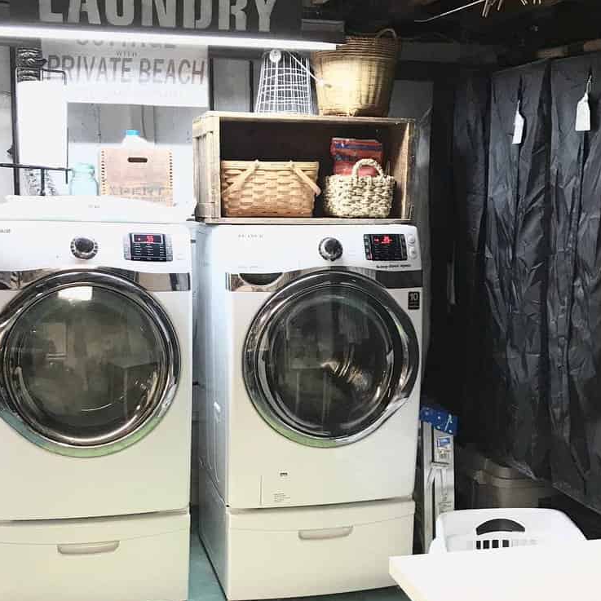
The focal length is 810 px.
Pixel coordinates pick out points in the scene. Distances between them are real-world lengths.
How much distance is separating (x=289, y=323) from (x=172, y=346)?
17.7 inches

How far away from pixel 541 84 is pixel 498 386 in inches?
47.3

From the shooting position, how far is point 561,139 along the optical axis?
2899 millimetres

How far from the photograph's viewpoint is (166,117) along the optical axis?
3.78 m

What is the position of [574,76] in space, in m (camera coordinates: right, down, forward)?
(0.94, -0.77, 2.80)

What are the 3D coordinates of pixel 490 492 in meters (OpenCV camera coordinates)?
(0.82, 0.83, 3.51)

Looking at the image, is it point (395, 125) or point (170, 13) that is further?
point (395, 125)

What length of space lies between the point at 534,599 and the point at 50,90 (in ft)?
9.04

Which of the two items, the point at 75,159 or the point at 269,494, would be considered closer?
the point at 269,494

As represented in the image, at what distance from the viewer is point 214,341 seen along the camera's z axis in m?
3.18

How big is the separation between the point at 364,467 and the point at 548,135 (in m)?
1.43

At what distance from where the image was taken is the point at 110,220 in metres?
2.98

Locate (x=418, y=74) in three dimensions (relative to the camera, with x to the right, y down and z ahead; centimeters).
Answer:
(59, -113, 404)

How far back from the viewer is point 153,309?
287 centimetres

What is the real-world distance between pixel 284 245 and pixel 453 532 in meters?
1.25

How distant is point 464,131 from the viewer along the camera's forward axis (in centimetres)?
356

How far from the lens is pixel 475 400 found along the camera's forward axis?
11.5 ft

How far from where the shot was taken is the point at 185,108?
149 inches

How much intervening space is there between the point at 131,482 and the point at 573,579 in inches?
73.2

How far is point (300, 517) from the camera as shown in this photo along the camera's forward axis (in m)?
3.07
